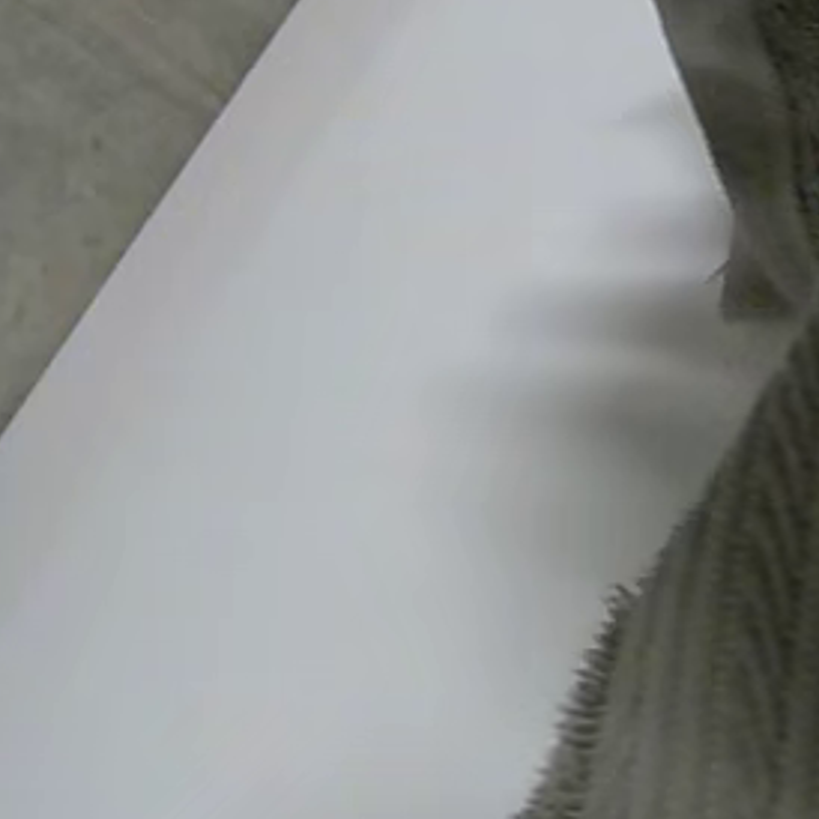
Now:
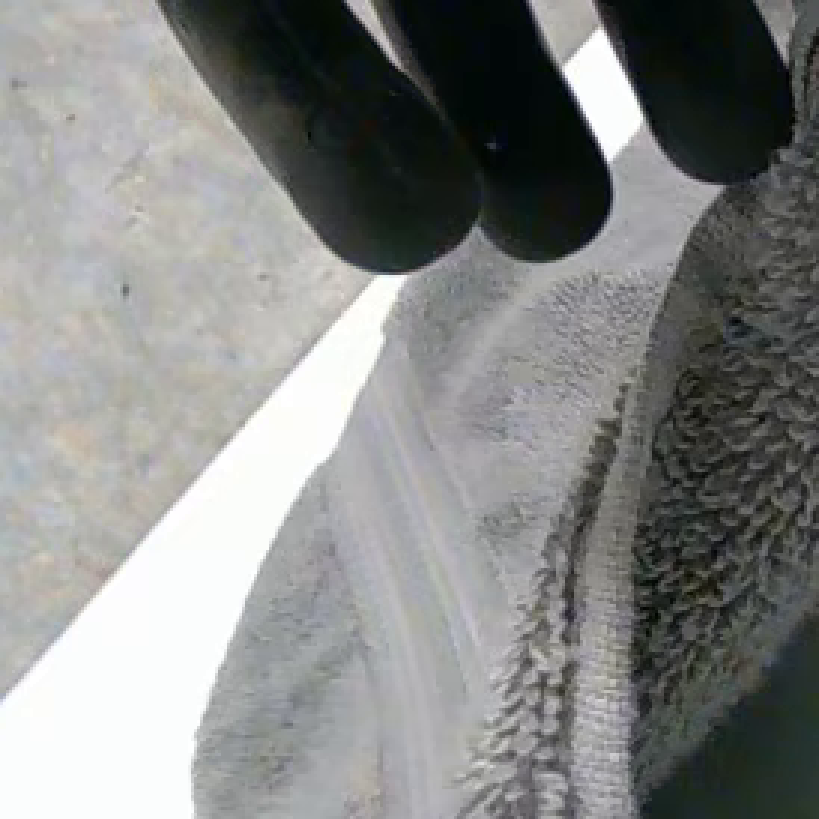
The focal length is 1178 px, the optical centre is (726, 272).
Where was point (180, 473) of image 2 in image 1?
out of view
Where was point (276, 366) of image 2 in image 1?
out of view
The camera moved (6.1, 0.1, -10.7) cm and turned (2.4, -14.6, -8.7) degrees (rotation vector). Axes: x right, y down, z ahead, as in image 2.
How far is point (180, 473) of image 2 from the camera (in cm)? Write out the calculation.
Match in image 1: out of view, so can't triangulate
Estimated depth ≈ 66.2 cm
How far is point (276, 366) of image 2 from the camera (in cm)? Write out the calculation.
Match in image 1: out of view, so can't triangulate
Estimated depth ≈ 68.4 cm
